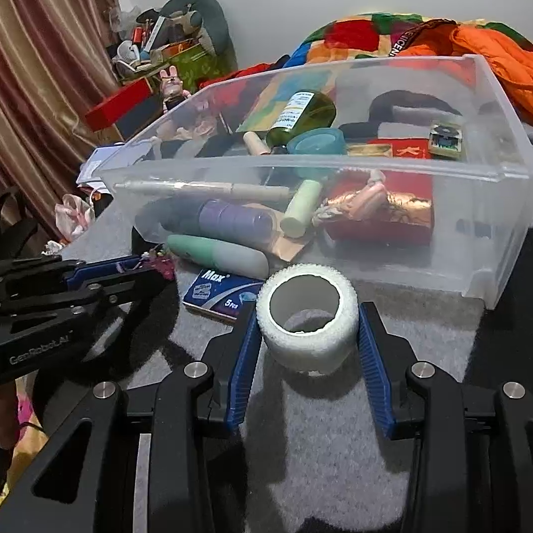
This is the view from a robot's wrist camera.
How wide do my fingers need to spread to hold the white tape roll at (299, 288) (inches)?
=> 1.4
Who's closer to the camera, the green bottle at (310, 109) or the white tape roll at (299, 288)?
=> white tape roll
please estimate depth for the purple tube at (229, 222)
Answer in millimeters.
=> 161
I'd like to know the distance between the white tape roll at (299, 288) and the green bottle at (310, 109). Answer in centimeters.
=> 15.7
